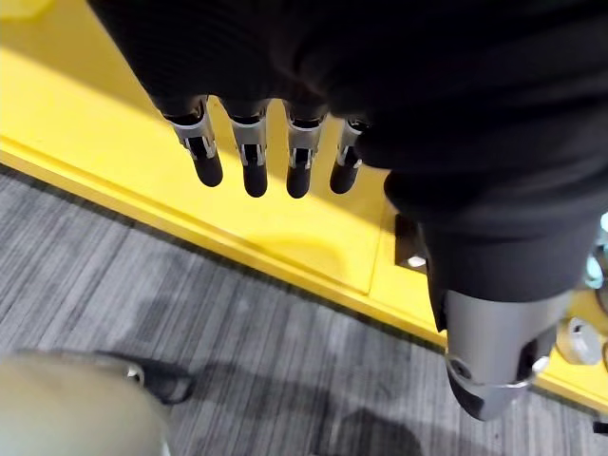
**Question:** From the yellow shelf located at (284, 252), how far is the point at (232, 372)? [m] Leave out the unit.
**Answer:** 0.277

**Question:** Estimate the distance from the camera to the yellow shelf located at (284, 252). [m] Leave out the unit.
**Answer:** 0.423

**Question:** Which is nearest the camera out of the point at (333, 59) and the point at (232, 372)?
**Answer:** point at (333, 59)

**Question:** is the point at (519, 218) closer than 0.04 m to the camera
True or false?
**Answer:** False.

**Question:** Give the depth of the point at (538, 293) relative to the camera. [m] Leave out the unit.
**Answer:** 0.075

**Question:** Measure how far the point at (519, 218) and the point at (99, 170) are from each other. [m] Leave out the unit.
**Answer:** 0.457

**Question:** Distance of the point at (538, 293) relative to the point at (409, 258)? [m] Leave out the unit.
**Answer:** 0.425

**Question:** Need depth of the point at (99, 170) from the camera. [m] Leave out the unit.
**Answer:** 0.377

